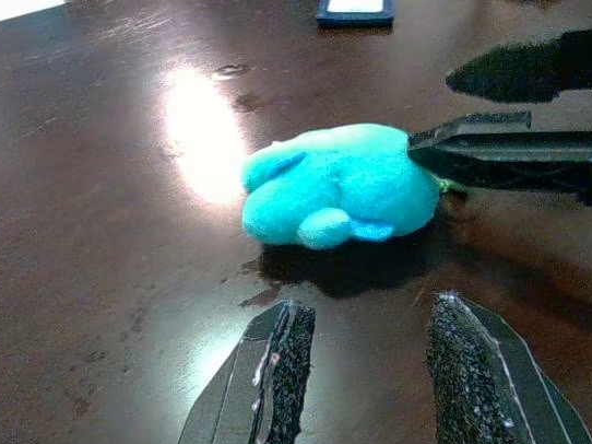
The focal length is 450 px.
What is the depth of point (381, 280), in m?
0.20
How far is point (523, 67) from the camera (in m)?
0.21
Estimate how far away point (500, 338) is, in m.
0.08
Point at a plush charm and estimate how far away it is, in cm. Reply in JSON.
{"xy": [324, 188], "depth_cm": 19.6}
